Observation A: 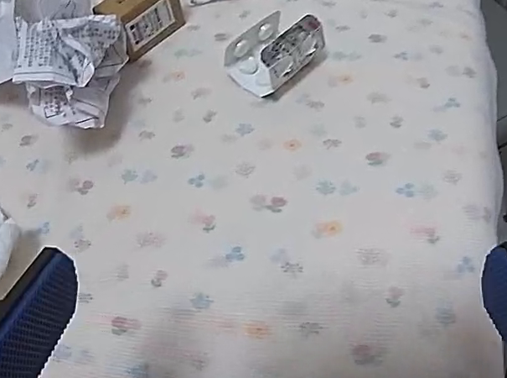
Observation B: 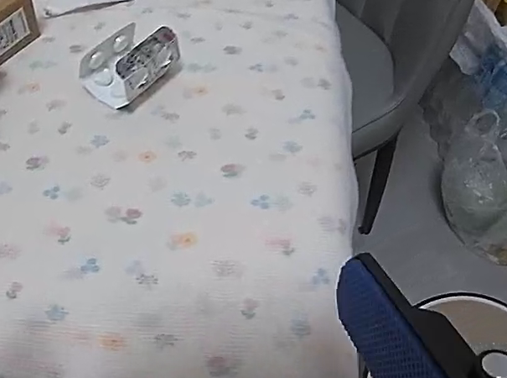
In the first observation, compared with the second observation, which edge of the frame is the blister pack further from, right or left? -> left
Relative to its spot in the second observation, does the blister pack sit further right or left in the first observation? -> right
